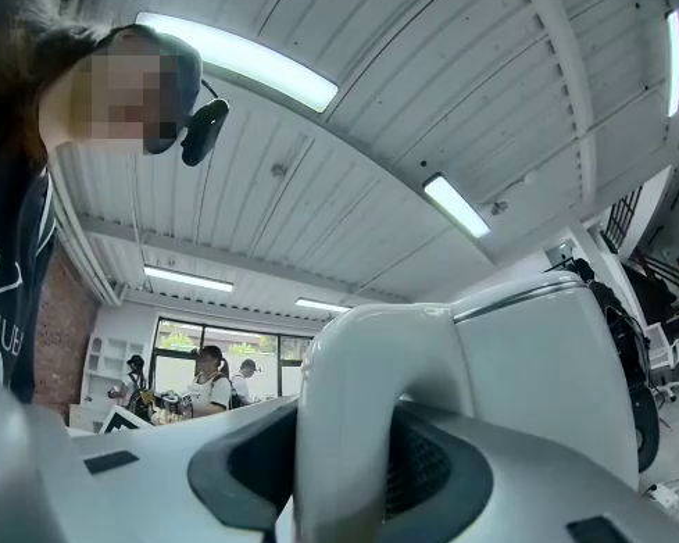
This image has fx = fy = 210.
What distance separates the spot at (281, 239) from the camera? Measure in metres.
The spot at (281, 239) sits about 2.577 metres away.
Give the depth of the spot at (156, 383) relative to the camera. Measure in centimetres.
About 282.9 centimetres from the camera.
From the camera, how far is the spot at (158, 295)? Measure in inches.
I'd estimate 130.4 inches.
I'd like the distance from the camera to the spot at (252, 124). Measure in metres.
About 1.425 metres from the camera.
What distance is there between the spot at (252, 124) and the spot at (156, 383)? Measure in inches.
roughly 175.2 inches
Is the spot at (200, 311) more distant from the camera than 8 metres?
no
